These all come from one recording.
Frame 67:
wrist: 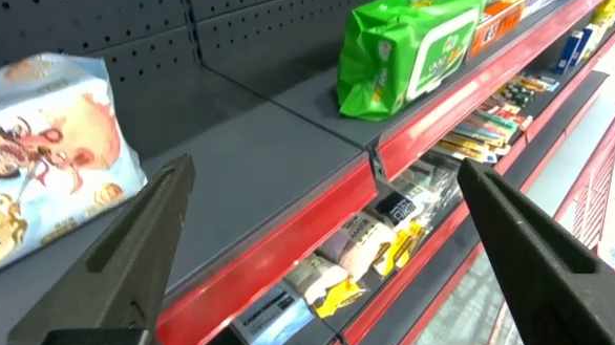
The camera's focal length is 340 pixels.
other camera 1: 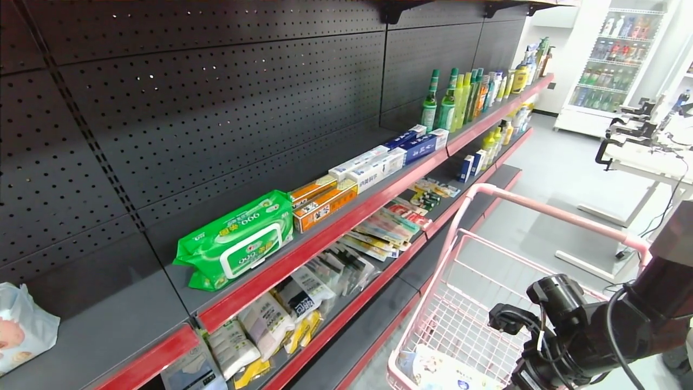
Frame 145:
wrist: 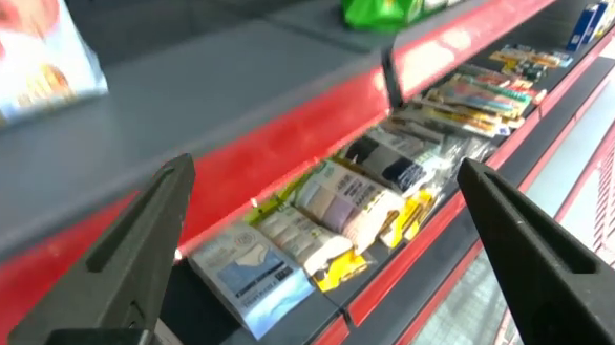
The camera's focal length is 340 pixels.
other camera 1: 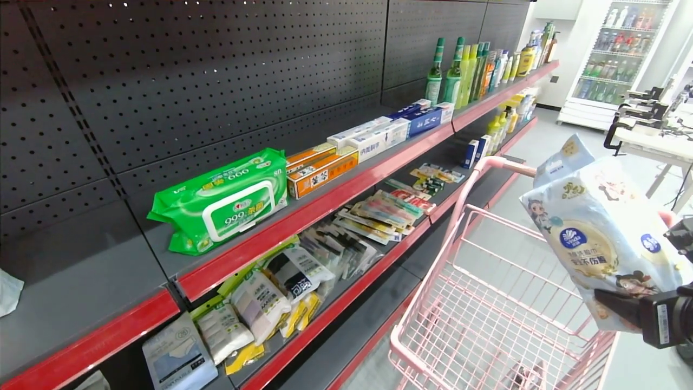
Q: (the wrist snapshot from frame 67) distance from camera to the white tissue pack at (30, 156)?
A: The depth is 22.7 cm.
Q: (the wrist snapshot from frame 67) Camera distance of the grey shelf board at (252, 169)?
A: Roughly 32.1 cm.
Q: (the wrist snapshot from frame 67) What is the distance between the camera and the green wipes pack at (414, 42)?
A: Looks like 31.5 cm.
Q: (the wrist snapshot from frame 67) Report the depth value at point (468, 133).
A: Roughly 102.2 cm.
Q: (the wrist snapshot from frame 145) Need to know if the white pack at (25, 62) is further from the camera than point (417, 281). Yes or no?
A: No
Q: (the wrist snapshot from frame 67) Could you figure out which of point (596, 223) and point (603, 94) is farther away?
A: That would be point (603, 94).
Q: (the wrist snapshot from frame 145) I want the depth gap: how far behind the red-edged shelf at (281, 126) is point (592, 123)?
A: Looks like 161.9 cm.
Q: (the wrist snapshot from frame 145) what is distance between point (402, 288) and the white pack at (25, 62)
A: That's roughly 97.3 cm.
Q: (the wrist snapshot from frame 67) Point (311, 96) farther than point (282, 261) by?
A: Something like 13.9 cm.
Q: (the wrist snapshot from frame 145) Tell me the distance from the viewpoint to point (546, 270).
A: About 8.1 cm.
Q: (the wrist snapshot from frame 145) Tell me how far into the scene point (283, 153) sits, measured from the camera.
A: Looks like 22.3 cm.
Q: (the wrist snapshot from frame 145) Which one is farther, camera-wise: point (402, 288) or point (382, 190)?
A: Looks like point (402, 288).
